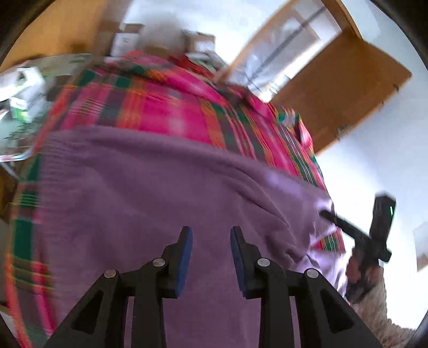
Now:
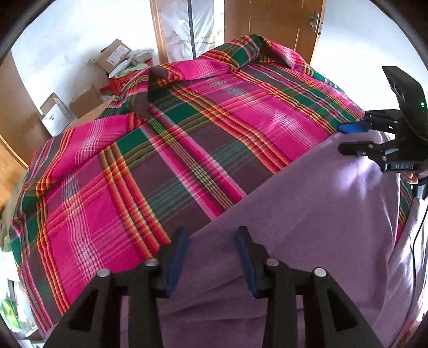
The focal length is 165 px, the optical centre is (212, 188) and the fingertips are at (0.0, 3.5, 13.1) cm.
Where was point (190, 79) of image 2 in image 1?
[254, 109]
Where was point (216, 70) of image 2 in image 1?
[267, 115]
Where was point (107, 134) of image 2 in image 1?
[207, 94]
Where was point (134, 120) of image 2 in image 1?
[222, 102]
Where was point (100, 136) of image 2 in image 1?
[203, 92]
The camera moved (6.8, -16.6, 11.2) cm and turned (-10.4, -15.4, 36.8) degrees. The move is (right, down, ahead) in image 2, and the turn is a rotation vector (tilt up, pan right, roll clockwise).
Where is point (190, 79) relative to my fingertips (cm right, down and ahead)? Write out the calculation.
In image 1: (254, 109)
Lens distortion: too large to triangulate
Estimated depth: about 22.3 cm
Right of the camera: about -3.5 cm
Down from the camera: about -17.6 cm
Offset = (right, down, depth) - fingertips = (-3.5, -17.6, 22.3) - (0.0, 3.5, 13.1) = (-3.5, -21.1, 9.2) cm
Between the fingers? no
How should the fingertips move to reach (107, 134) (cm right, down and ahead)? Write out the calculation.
In image 1: (207, 94)
Lens distortion: too large to triangulate
Estimated depth: about 17.8 cm
Right of the camera: about -13.9 cm
Down from the camera: about -7.1 cm
Offset = (right, down, depth) - fingertips = (-13.9, -7.1, 17.8) - (0.0, 3.5, 13.1) = (-13.9, -10.6, 4.7) cm
Between the fingers? no
